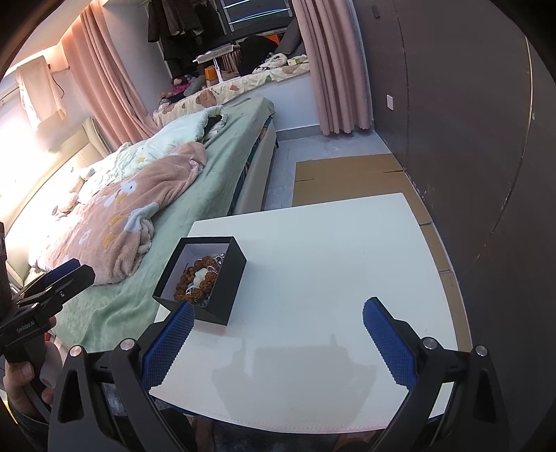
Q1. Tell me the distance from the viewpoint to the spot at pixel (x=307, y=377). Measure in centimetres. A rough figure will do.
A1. 21 cm

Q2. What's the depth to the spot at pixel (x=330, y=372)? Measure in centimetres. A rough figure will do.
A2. 20 cm

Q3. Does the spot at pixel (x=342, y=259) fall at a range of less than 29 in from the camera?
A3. Yes

